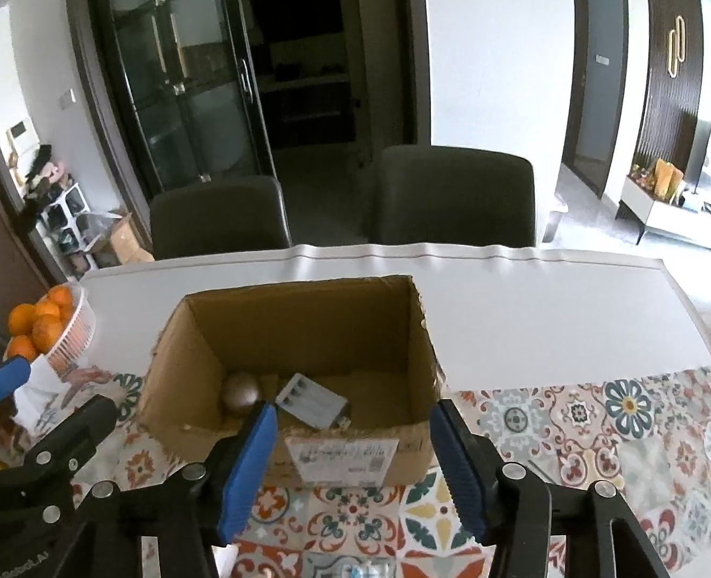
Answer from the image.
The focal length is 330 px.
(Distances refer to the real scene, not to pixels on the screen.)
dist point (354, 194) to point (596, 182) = 2374 millimeters
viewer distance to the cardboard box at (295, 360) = 373 millimeters
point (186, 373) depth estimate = 296 millimeters
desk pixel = (535, 307)
